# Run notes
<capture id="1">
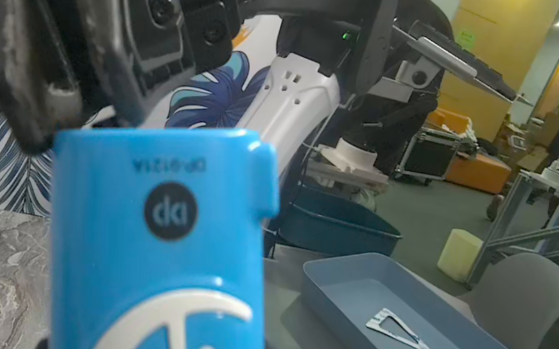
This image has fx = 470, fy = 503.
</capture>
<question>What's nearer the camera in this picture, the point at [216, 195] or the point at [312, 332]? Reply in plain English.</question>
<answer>Measured from the camera, the closer of the point at [216, 195] and the point at [312, 332] is the point at [216, 195].</answer>
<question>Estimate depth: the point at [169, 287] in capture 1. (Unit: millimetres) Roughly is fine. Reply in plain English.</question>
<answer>The z-distance from the camera to the point at [169, 287] in capture 1 is 63 mm.</answer>
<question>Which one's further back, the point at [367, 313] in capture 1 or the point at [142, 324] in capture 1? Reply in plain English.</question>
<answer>Looking at the point at [367, 313] in capture 1 and the point at [142, 324] in capture 1, the one further back is the point at [367, 313] in capture 1.</answer>
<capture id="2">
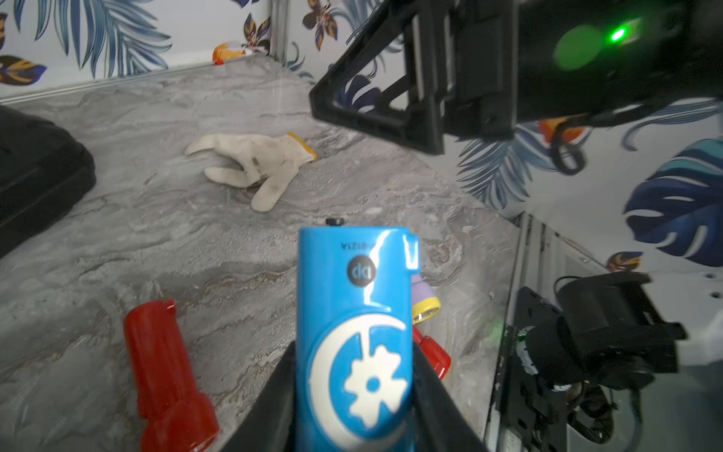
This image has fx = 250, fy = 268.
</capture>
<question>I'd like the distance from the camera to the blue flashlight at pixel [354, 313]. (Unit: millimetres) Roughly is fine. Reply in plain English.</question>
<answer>The blue flashlight at pixel [354, 313] lies at roughly 69 mm from the camera.</answer>
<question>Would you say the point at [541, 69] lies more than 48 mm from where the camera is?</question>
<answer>Yes.</answer>
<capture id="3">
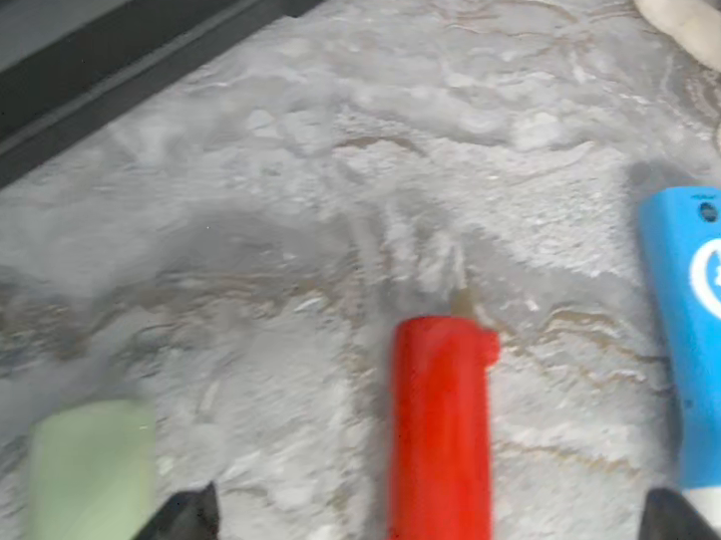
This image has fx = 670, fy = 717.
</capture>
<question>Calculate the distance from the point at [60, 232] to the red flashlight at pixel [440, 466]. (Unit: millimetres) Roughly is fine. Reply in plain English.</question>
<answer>Between the point at [60, 232] and the red flashlight at pixel [440, 466], the distance is 169 mm.</answer>
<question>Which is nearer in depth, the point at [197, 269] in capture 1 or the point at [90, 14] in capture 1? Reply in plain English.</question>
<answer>Comparing the point at [197, 269] in capture 1 and the point at [90, 14] in capture 1, the smaller distance from the camera belongs to the point at [197, 269] in capture 1.</answer>
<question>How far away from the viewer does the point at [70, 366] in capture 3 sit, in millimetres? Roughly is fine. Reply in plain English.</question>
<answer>The depth at the point at [70, 366] in capture 3 is 269 mm.</answer>
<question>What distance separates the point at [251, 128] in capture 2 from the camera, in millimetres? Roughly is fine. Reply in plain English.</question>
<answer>The point at [251, 128] in capture 2 appears at a camera distance of 456 mm.</answer>
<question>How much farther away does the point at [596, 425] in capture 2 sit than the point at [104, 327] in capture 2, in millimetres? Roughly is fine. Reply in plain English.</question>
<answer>Seen from the camera, the point at [596, 425] in capture 2 lies further off than the point at [104, 327] in capture 2 by about 53 mm.</answer>
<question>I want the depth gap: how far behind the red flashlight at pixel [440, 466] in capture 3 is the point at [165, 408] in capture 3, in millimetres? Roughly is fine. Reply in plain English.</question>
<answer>From the viewpoint, the point at [165, 408] in capture 3 is farther than the red flashlight at pixel [440, 466] in capture 3 by approximately 35 mm.</answer>
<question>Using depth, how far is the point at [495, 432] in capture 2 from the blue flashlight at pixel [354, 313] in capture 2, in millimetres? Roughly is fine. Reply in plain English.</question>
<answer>A string stretched from the point at [495, 432] in capture 2 to the blue flashlight at pixel [354, 313] in capture 2 would measure 317 mm.</answer>
